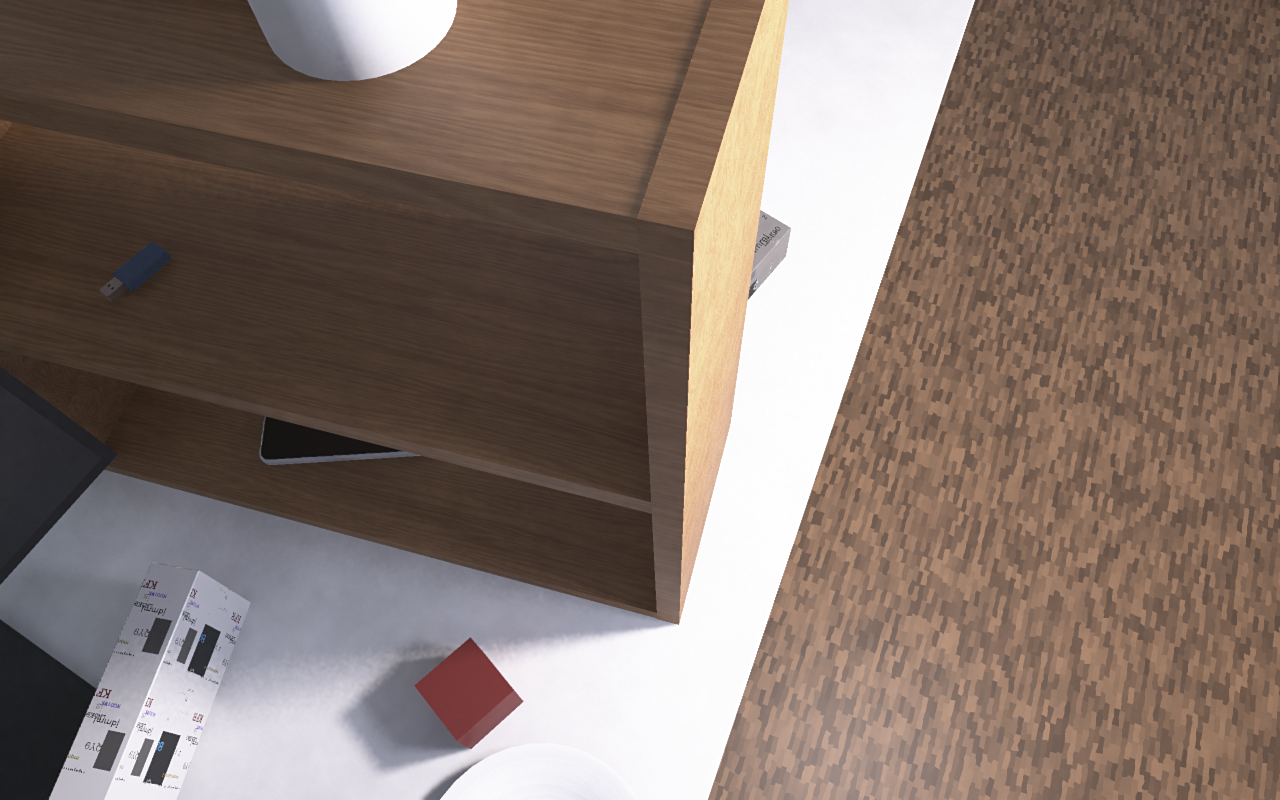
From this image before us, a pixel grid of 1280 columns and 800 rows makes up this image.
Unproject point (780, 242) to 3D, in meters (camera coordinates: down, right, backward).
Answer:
(-0.141, 0.126, -0.821)

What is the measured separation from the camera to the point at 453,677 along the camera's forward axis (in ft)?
2.129

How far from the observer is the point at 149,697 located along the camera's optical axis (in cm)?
61.2

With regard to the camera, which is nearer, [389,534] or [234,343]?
[234,343]

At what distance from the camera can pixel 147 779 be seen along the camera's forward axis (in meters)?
0.624

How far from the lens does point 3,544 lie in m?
0.623

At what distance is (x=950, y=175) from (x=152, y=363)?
1.726 metres

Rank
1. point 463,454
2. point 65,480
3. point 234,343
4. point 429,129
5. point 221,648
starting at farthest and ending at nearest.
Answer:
point 221,648 → point 65,480 → point 234,343 → point 463,454 → point 429,129

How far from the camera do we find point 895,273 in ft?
5.939

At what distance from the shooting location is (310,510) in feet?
2.439

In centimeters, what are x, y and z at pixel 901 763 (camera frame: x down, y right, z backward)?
(55.6, 40.0, -140.6)

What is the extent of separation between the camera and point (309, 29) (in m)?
0.283

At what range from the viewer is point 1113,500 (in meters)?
1.586

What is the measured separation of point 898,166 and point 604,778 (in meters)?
0.628

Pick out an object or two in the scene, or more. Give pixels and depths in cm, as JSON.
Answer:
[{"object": "block", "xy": [468, 694], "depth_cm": 64.3}]

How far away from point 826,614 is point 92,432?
1.117m

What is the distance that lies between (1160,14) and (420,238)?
218.2cm

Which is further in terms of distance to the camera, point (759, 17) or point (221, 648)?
point (221, 648)
